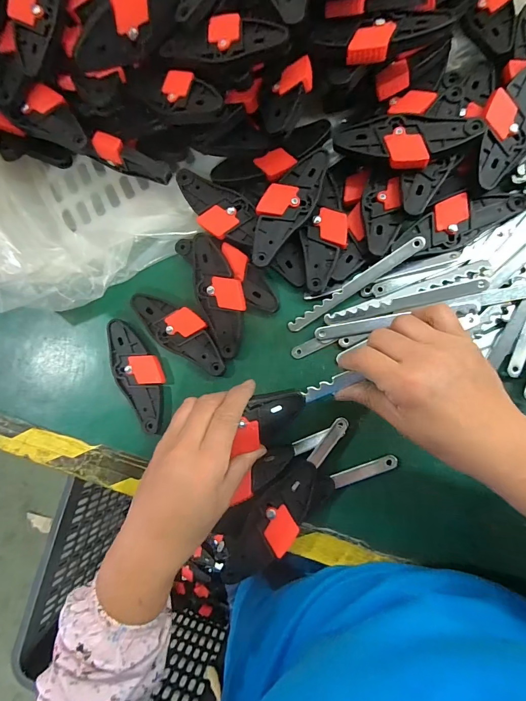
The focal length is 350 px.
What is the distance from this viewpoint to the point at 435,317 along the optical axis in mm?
267

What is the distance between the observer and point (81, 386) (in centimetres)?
39.2

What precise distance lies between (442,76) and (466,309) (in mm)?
227

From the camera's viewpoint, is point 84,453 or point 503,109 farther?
point 84,453

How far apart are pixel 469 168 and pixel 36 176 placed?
458 millimetres

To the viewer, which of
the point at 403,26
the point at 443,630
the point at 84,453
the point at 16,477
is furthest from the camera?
the point at 16,477

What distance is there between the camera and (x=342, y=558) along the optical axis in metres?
0.330

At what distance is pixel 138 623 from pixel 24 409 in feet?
0.893

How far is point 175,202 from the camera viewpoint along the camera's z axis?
14.79 inches

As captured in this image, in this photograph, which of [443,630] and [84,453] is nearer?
[443,630]

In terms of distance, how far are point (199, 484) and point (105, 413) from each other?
188 mm

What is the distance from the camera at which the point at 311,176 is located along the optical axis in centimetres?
33.9

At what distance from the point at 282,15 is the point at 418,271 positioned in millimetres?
240

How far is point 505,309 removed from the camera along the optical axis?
0.326 meters

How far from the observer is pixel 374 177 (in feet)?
1.126

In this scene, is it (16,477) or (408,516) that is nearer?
(408,516)

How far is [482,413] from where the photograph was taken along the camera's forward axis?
223 millimetres

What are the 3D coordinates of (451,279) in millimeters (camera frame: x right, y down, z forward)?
(176, -66, 329)

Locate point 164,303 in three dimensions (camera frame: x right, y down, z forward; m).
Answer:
(-0.106, -0.051, 0.378)

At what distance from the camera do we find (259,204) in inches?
13.32

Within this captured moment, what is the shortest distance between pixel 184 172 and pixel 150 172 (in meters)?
0.033

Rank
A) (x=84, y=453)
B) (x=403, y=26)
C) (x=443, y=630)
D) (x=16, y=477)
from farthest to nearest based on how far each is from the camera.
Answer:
(x=16, y=477), (x=84, y=453), (x=403, y=26), (x=443, y=630)

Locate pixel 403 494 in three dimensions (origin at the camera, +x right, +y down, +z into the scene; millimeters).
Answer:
(132, 136, 331)
